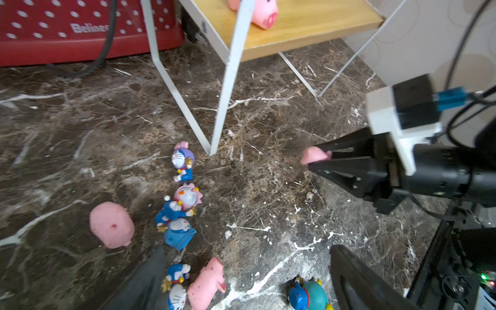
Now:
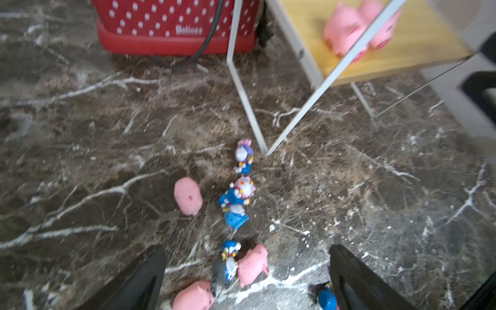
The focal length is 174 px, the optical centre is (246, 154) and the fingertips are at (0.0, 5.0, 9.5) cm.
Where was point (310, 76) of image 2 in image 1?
[218, 51]
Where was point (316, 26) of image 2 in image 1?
out of view
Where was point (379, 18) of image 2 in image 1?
out of view
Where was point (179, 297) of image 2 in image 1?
out of view
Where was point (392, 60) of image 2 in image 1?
[309, 27]
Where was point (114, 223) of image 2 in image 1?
[5, 289]
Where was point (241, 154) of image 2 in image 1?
[178, 160]
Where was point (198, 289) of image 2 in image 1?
out of view
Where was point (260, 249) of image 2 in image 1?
[212, 264]
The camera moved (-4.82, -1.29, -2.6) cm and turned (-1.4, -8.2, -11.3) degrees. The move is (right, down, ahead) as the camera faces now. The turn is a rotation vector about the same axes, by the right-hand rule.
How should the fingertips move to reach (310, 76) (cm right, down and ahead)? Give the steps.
Same point in image 1: (218, 51)
Lens distortion: small
Without the rotation = (218, 51) rotated by (1.4, 8.2, 11.3) degrees = (264, 45)
Disparity in x = 264 − 310 = -46 px
Pixels from centre = 264 − 246 = 18 px
Depth = (focal length × move right − pixels from centre × move ahead) / disparity = (174 × (-4.82) − 18 × (-2.6)) / (-46) = (-838.68 − (-46.8)) / (-46) = -791.88 / (-46) = 17.2 cm
Right of the camera ≈ 6.4 cm
Down from the camera ≈ -7.2 cm
Offset = (right, down, depth) − fingertips = (6.4, -7.2, 17.2) − (0.0, 5.0, 9.5) = (6.4, -12.2, 7.7) cm
Between the fingers? no
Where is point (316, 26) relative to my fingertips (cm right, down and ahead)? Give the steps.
Same point in image 1: out of view, so can't triangulate
Estimated depth ≈ 18.1 cm
Right of the camera ≈ 7.3 cm
Down from the camera ≈ -12.6 cm
Offset = (right, down, depth) − fingertips = (7.3, -12.6, 18.1) − (0.0, 5.0, 9.5) = (7.3, -17.6, 8.6) cm
Between the fingers? no
